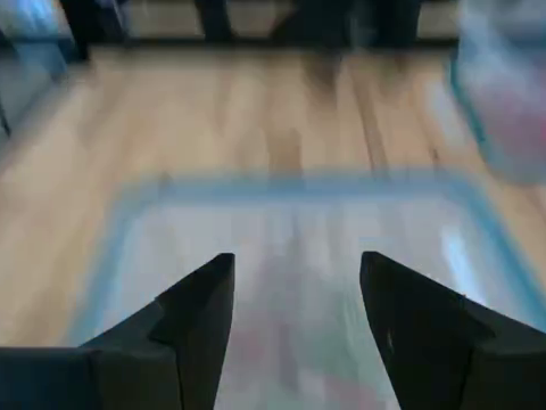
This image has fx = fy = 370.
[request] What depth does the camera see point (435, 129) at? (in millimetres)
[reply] Approximately 394 millimetres.
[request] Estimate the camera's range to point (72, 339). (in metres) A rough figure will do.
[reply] I'd estimate 0.24 metres.
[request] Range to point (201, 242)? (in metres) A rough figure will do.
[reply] Somewhere near 0.29 metres.
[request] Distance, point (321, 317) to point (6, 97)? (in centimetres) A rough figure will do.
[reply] Straight line: 46 centimetres.
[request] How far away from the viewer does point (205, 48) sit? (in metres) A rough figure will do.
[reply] It's 0.53 metres away.
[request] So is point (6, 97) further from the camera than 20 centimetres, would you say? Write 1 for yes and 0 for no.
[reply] 1
